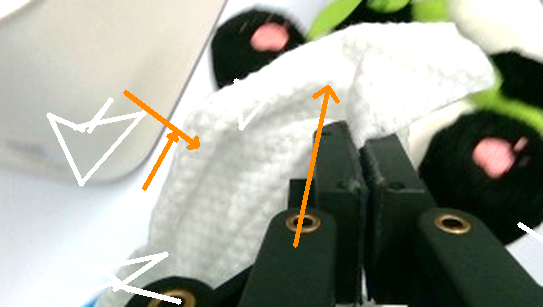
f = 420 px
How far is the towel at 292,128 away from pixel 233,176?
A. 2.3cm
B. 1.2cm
A
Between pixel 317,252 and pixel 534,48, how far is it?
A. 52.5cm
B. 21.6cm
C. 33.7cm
B
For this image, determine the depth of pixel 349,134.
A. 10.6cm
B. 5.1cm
A
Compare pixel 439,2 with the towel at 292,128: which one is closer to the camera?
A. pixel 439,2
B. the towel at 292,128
B
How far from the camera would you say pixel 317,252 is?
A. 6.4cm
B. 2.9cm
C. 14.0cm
A
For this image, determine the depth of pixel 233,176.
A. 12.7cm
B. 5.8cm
A
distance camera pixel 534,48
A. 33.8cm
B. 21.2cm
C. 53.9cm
B
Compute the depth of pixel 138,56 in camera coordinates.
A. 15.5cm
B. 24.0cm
B
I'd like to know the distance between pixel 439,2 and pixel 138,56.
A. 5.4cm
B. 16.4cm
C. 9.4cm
B
